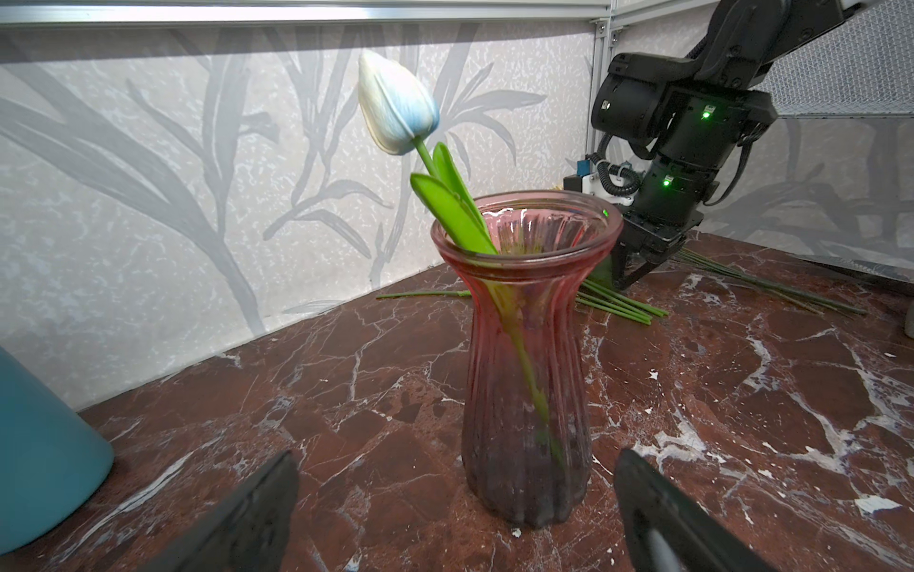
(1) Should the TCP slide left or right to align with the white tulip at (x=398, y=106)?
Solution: left
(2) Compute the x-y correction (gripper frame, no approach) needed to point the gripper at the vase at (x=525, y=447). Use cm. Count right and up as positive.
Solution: [4.5, -9.4]
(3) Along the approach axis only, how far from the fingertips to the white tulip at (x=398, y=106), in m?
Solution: 0.104
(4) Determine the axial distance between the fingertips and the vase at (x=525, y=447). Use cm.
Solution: 7.8
